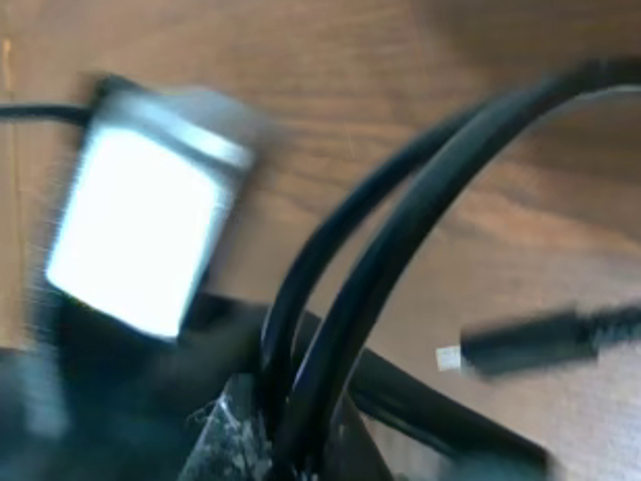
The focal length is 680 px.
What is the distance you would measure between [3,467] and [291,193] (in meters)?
0.27

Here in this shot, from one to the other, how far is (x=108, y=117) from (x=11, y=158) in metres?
0.88

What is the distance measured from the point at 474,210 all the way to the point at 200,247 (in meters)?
0.19

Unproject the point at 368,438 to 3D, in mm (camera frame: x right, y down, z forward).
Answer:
(5, 23, 82)

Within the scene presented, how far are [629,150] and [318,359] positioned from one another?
192 mm

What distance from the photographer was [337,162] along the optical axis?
364 millimetres

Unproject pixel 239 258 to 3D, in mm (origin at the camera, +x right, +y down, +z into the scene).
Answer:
(-55, 11, 453)

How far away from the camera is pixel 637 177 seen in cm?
23.9

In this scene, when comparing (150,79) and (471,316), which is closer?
(471,316)

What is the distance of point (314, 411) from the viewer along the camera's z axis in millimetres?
85

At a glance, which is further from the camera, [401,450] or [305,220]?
[305,220]

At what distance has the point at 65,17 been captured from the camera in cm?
68.7

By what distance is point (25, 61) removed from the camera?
2.706 feet

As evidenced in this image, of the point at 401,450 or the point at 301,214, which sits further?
the point at 301,214

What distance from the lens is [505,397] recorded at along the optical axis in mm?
293

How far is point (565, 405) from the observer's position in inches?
10.69

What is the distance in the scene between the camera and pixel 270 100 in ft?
1.33

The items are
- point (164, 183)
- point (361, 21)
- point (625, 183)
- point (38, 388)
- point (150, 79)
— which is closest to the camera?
point (164, 183)

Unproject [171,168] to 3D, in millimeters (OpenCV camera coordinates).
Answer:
(-28, -13, 122)

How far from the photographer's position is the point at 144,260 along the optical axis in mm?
130

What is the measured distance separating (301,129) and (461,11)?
0.408 feet

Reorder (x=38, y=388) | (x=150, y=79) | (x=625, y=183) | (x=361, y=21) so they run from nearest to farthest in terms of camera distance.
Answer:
(x=38, y=388)
(x=625, y=183)
(x=361, y=21)
(x=150, y=79)

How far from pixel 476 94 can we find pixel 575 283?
3.43 inches
